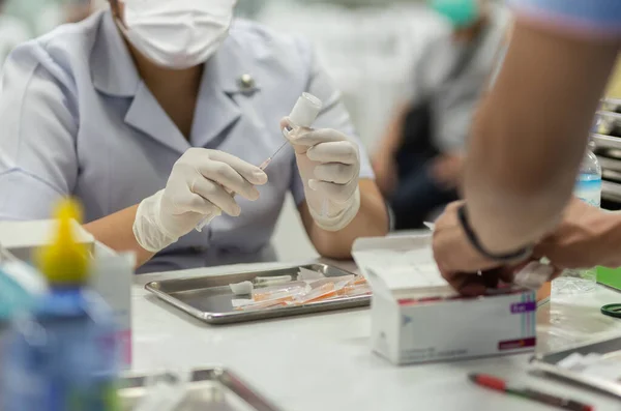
### What is the distance between the camera and the white latex glove at x=195, y=196? Give it in m.
1.42

### What is the depth value of the cardboard box at x=436, y=307? Give it in m.
1.19

### Which of the spot at x=281, y=314 and the spot at x=224, y=247 is at the front, depth-wise?
spot at x=281, y=314

